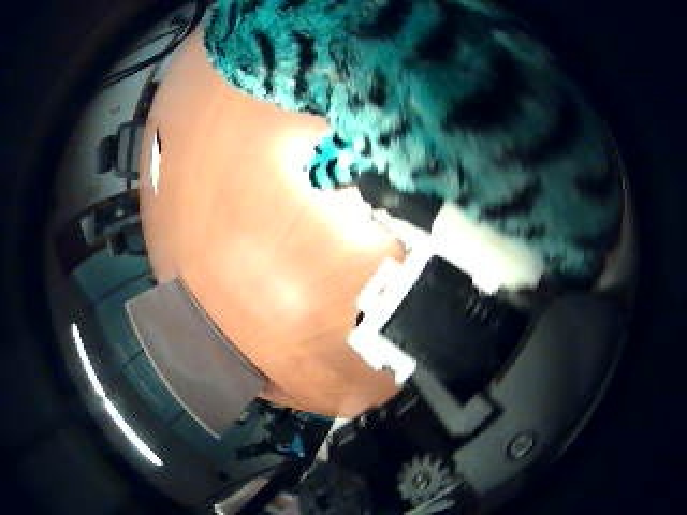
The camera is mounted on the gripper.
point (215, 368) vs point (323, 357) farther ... Point (215, 368).
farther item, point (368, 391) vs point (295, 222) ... Point (368, 391).
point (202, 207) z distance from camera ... 13.9 cm.
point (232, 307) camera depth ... 18.5 cm.
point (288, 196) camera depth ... 9.2 cm.
